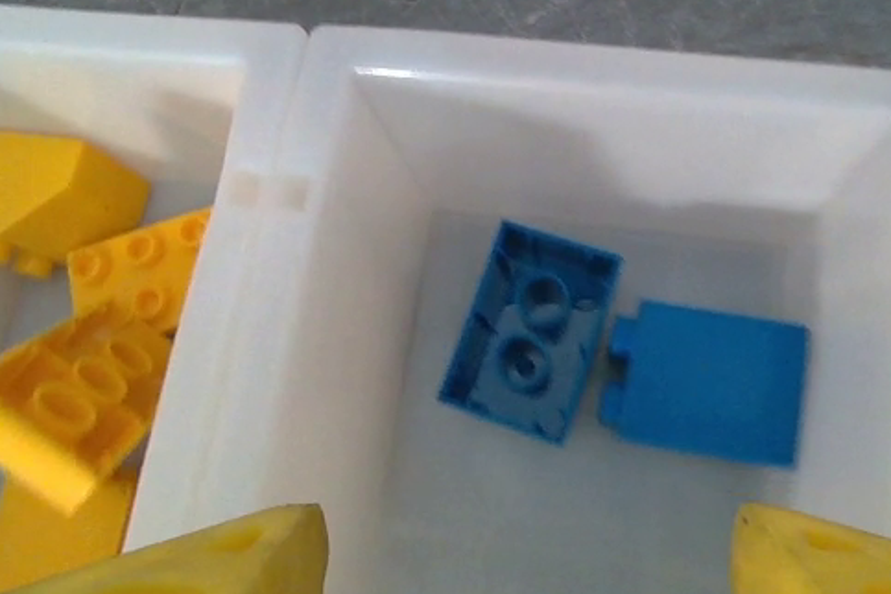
Operator: In a mirror-image copy of this photo, is the yellow-orange lego at column 37, row 196 to the right or left of the blue lego brick at column 517, row 371?
Robot: right
Operator: From the viewpoint of someone standing in front of the camera but facing toward the lens, on which side, left or right, does the yellow brick at column 141, row 270 sit relative to the blue lego brick at column 517, row 371?
Robot: right
Operator: If a printer prints this photo starting from its bottom edge, which of the yellow-orange lego at column 37, row 196 or the blue lego brick at column 517, row 371 gets printed first?
Robot: the blue lego brick
Operator: If the photo were read like a map with north at the top, which of the blue lego brick at column 517, row 371 or the yellow-orange lego at column 37, row 196 would be further south?
Robot: the blue lego brick
